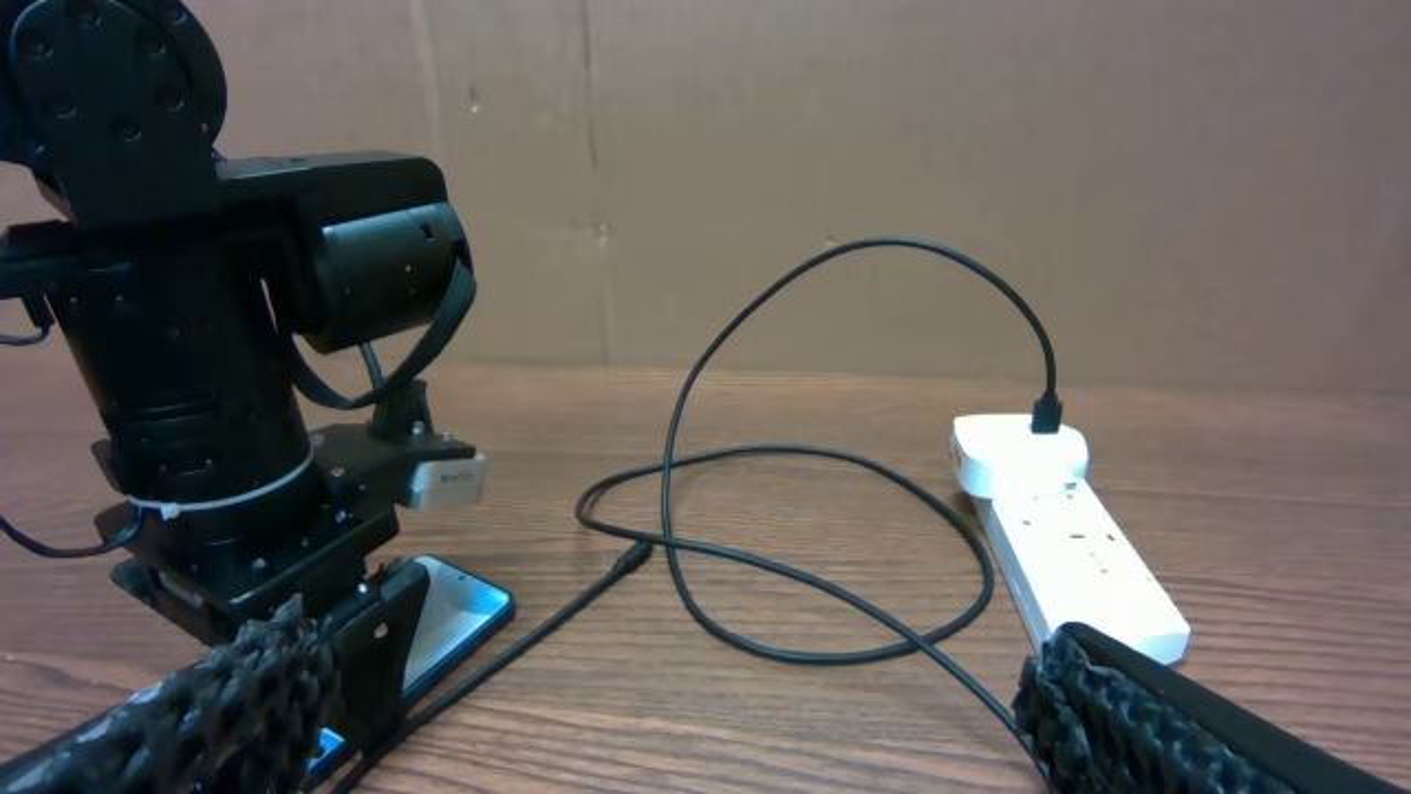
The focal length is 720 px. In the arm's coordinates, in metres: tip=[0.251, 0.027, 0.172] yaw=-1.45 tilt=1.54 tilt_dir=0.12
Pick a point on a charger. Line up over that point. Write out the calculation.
Charger: pixel (1081, 581)
Going straight down, the gripper lands: below the image
Gap right in the image ≈ 0.178 m
Gap up in the image ≈ 0.197 m
Image right, in the arm's axes = (cos(yaw), sin(yaw)) = (cos(-1.45), sin(-1.45)) = (0.121, -0.993)
Image up, in the arm's axes = (-sin(yaw), cos(yaw)) = (0.993, 0.121)
Move = gap right × image right + gap up × image up = 0.178 × (0.121, -0.993) + 0.197 × (0.993, 0.121) = (0.217, -0.153) m
Target = tip + move = (0.251, 0.027) + (0.217, -0.153) = (0.468, -0.126) m
Distance to move = √(0.217² + (-0.153)²) = 0.266 m
Lined up already (within 0.02 m)? 0.266 ≥ 0.02, so no
